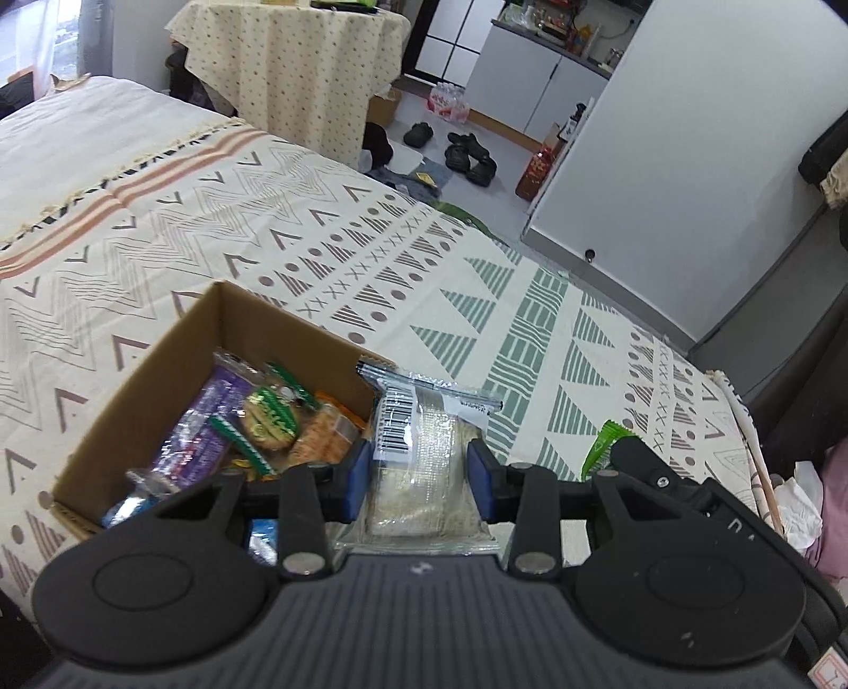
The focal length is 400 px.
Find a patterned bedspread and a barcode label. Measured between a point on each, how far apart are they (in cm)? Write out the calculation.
Patterned bedspread: pixel (245, 206), depth ≈ 47.1 cm
Barcode label: pixel (392, 436), depth ≈ 14.2 cm
Difference across the image ≈ 32.1 cm
Depth difference = 47.1 - 14.2 = 32.9 cm
Distance = √(difference across the image² + depth difference²) = √(32.1² + 32.9²) = 46.0 cm
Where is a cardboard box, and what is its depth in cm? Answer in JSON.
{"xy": [127, 434], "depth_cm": 19.7}
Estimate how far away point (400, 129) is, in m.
1.824
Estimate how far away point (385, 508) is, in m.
0.127
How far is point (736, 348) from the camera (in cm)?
113.2
